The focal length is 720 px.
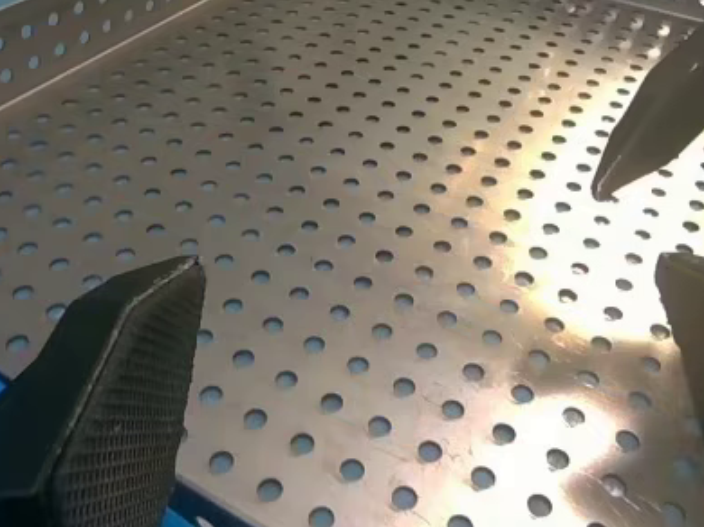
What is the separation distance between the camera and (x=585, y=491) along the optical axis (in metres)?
0.177

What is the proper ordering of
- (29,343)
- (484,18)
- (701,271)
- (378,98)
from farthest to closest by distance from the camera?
(484,18) → (378,98) → (29,343) → (701,271)

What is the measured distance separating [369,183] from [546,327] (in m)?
0.088

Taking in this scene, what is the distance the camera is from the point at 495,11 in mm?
388

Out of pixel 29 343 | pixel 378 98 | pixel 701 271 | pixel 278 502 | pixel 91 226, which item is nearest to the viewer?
pixel 701 271

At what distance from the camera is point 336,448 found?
18.4 cm

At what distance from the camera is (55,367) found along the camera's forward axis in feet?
0.233

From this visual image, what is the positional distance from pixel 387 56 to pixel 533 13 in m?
0.104

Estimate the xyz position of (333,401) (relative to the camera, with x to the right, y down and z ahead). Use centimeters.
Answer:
(-0.5, 3.8, 19.5)

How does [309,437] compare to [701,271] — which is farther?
[309,437]

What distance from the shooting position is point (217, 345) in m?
0.207

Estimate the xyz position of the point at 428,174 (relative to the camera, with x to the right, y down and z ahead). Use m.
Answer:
(0.030, -0.035, 0.274)

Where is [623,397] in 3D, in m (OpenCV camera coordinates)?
(0.076, 0.038, 0.198)

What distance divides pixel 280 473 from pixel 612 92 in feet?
0.801

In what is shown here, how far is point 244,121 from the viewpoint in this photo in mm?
297

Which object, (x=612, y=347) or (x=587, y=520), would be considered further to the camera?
(x=612, y=347)

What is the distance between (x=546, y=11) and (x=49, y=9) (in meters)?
0.262

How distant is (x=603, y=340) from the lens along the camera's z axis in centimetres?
21.5

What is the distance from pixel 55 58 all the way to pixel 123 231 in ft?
0.391

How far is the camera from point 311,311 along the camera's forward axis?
0.219 m

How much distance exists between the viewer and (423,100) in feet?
1.032

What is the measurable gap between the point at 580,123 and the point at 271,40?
0.514 ft
